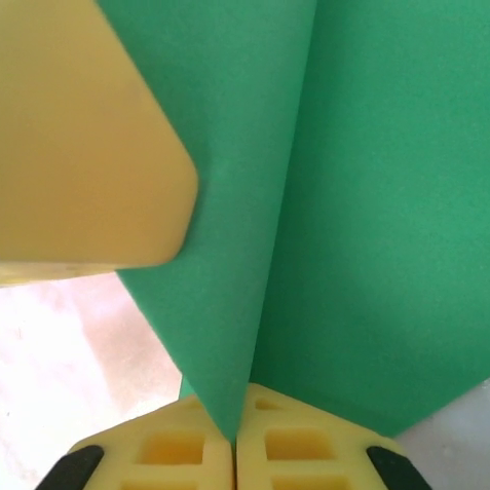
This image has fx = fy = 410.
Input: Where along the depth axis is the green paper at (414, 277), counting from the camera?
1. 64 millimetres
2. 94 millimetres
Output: 2. 94 millimetres
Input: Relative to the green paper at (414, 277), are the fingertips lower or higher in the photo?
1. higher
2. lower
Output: 2. lower
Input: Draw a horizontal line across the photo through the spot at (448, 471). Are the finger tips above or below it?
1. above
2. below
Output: 1. above
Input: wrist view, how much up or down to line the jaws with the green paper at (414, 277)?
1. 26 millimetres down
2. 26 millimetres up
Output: 2. 26 millimetres up
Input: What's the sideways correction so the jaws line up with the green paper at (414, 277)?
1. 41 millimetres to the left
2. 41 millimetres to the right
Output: 2. 41 millimetres to the right
